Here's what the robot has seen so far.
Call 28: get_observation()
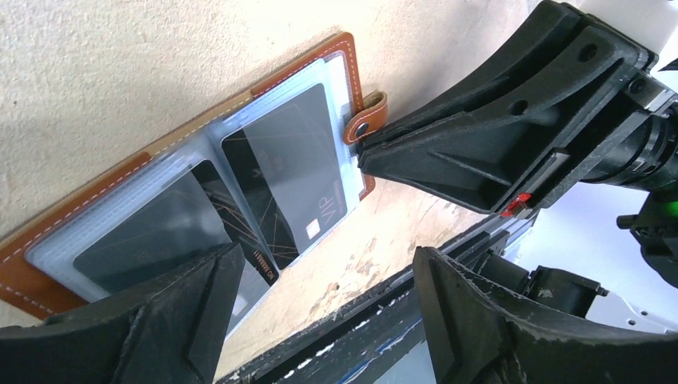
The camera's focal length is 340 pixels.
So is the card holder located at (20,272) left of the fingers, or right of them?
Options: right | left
left

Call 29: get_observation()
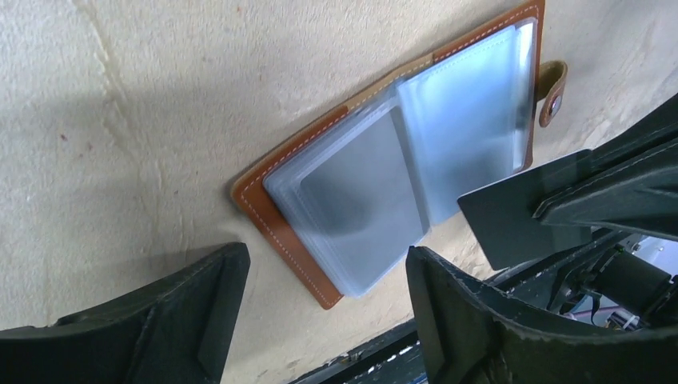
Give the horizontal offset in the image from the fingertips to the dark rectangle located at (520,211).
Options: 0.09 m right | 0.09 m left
0.09 m right

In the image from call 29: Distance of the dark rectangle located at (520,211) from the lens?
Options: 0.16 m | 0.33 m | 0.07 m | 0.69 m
0.16 m

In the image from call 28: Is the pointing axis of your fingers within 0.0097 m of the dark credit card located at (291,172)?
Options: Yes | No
No

